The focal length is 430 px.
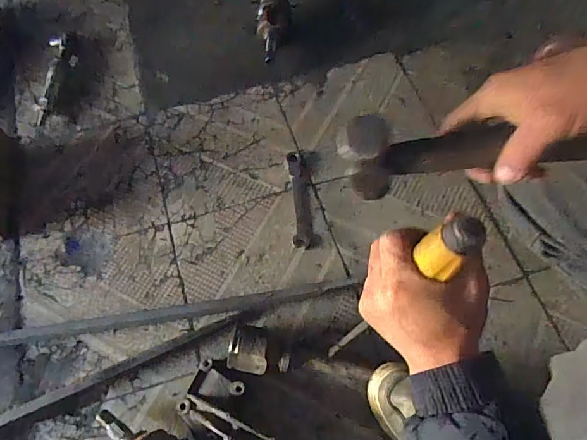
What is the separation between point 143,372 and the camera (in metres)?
0.694

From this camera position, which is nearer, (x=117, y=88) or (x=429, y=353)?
(x=429, y=353)

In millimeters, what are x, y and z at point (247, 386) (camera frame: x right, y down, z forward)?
(-77, 269, 661)

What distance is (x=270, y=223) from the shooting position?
0.845 meters

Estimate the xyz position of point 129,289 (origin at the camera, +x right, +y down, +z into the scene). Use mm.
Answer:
(-312, 133, 775)

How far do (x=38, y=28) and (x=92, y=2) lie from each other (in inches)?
6.32

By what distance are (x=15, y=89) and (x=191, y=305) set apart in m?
0.741

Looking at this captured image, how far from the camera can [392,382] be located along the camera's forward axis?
2.054 ft

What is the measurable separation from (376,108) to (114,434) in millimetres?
825

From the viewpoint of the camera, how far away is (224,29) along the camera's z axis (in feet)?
3.783

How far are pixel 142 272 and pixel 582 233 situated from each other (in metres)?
0.697

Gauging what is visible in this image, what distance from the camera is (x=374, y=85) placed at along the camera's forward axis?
101.5 cm

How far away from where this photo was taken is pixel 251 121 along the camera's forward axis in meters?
0.980

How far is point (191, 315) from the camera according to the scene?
0.739 metres

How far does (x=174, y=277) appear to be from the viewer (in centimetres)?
78.8

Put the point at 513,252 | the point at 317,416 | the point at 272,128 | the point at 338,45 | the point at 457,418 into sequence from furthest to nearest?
the point at 338,45, the point at 272,128, the point at 513,252, the point at 317,416, the point at 457,418

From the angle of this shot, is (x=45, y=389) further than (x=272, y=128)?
No

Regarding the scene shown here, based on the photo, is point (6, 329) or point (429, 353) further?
point (6, 329)

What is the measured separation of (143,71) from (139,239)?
508 mm

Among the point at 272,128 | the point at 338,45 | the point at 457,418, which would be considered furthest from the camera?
the point at 338,45

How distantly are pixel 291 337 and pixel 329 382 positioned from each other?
94 mm

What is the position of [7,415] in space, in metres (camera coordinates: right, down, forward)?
(-0.473, 0.323, 0.648)

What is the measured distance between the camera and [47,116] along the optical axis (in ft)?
3.251
